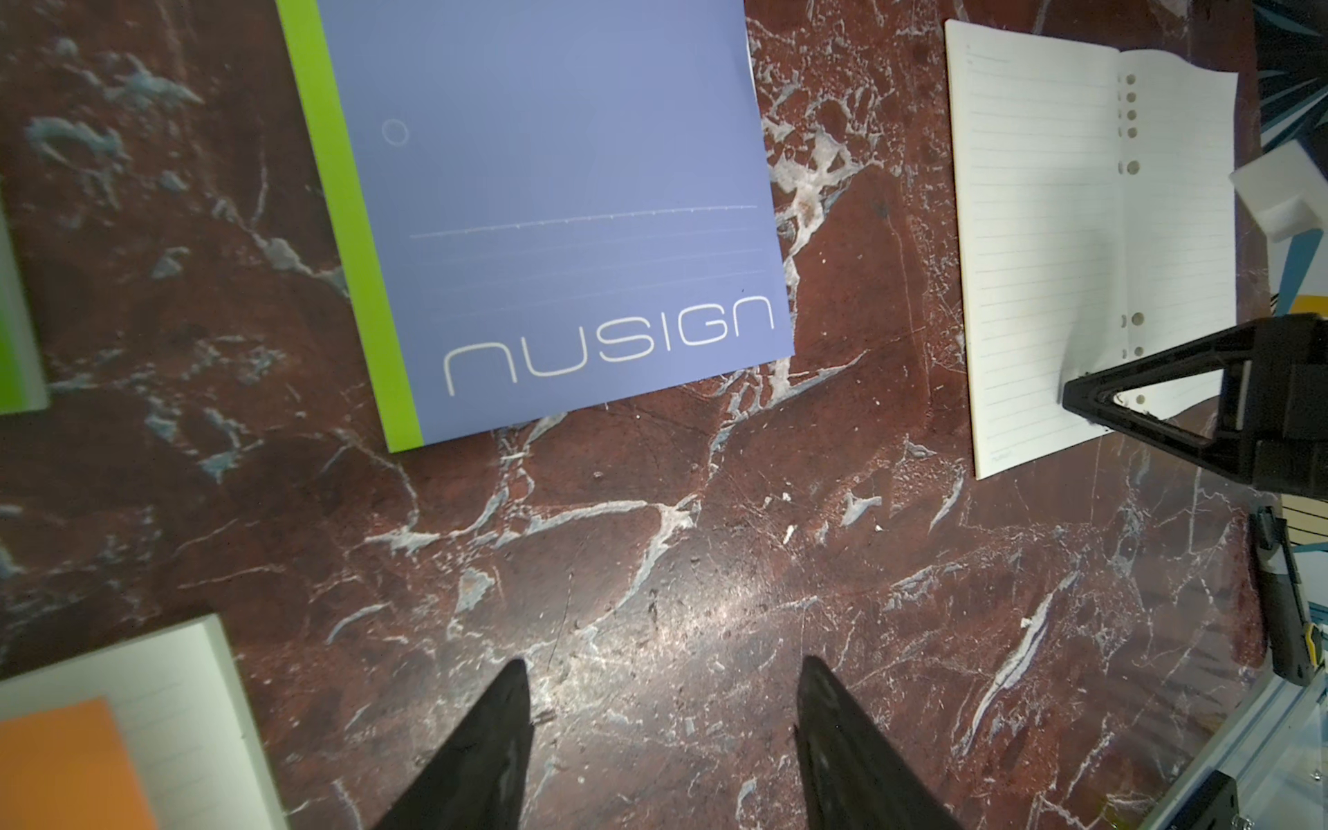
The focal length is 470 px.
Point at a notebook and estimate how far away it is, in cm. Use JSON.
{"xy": [541, 142], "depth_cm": 15.3}
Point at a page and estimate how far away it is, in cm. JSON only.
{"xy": [1030, 88], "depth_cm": 24.7}
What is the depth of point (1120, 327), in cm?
28.8
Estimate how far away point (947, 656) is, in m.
0.24
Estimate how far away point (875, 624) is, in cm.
22.0
